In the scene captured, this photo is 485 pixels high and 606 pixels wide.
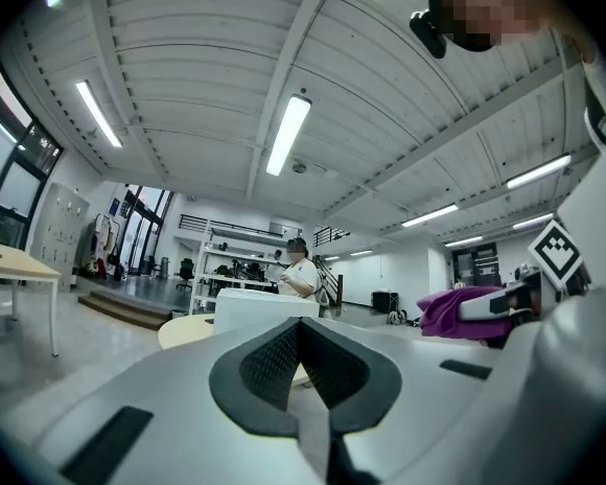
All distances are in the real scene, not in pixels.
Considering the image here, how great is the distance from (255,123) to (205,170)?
159.6 centimetres

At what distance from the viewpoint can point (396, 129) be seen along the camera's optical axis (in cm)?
150.3

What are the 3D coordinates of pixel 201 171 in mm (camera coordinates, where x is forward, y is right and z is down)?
(2594, -1982, -1387)

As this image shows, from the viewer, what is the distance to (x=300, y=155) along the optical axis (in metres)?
2.172

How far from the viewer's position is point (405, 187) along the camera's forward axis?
2554 mm

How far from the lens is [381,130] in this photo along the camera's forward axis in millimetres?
1566

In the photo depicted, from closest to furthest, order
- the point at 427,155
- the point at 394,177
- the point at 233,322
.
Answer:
the point at 233,322 → the point at 427,155 → the point at 394,177

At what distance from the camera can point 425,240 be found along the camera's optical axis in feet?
14.142

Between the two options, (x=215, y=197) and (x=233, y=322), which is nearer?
(x=233, y=322)

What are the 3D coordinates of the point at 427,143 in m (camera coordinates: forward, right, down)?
(1.524, 1.610, -1.261)

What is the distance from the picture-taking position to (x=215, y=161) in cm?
232.1

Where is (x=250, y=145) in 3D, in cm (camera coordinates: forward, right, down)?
(187.7, -70.8, -131.7)

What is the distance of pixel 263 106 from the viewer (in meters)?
1.398

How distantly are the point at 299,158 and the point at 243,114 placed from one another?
0.952 m

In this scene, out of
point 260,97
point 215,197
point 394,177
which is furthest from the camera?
point 215,197

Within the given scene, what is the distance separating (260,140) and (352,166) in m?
1.426

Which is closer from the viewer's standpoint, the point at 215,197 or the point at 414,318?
the point at 215,197

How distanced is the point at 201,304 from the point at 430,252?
6.352 meters

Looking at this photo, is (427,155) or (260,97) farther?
(427,155)

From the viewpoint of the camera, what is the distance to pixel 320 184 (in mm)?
2852

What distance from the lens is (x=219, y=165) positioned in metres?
2.430

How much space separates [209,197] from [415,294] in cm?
634.9

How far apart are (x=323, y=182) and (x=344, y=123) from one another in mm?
1235
